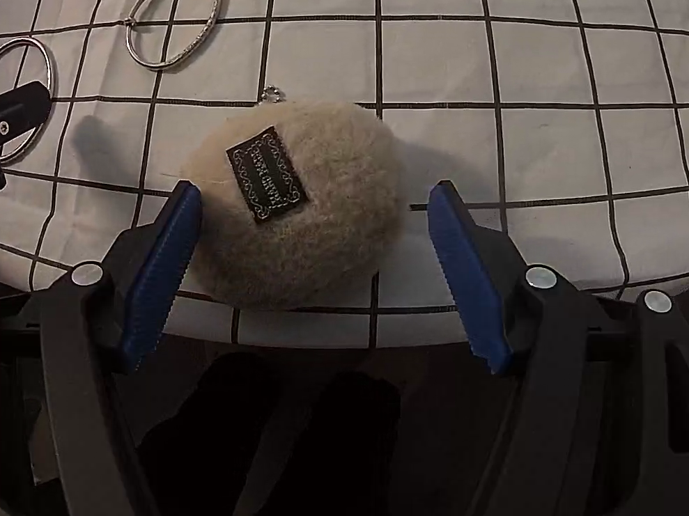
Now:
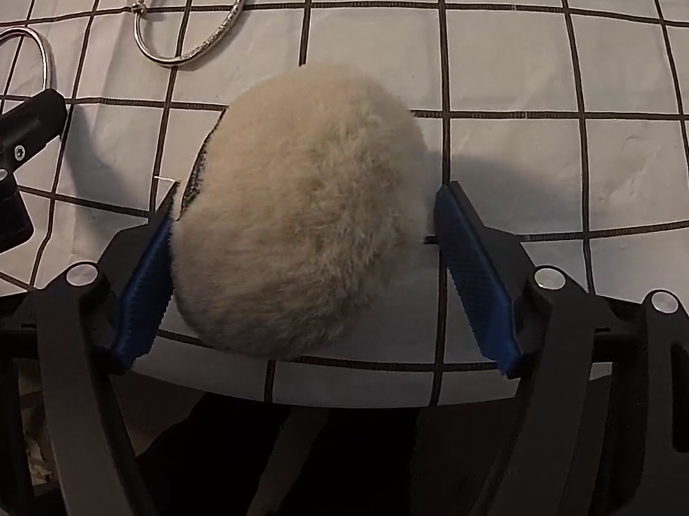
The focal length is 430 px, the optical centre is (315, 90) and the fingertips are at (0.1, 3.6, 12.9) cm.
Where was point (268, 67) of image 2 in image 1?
[236, 70]
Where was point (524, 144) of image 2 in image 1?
[445, 130]
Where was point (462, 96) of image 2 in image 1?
[393, 91]
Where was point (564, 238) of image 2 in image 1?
[481, 207]
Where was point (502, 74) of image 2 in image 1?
[427, 72]
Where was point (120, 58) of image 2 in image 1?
[114, 63]
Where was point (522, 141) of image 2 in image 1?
[443, 127]
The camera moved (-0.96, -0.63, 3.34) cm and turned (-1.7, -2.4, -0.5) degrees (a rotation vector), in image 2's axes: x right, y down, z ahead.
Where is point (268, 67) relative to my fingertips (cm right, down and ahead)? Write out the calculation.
Match in image 1: (236, 70)
Lens distortion: too large to triangulate
Depth by eye ≈ 14.6 cm
Right of the camera = (x - centre x) * depth / focal length = (268 - 315) * 14.6 / 430 = -1.6 cm
Down from the camera = (y - centre y) * depth / focal length = (67 - 90) * 14.6 / 430 = -0.8 cm
Offset = (right, down, depth) - fingertips = (-1.6, -0.8, 14.6) - (0.1, 3.6, 12.9) = (-1.7, -4.4, 1.7) cm
Between the fingers? no
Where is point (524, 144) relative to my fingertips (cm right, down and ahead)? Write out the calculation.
Match in image 1: (445, 130)
Lens distortion: too large to triangulate
Depth by eye ≈ 12.4 cm
Right of the camera ≈ 6.6 cm
Down from the camera ≈ 1.7 cm
Offset = (right, down, depth) - fingertips = (6.6, 1.7, 12.4) - (0.1, 3.6, 12.9) = (6.5, -1.9, -0.5) cm
Between the fingers? no
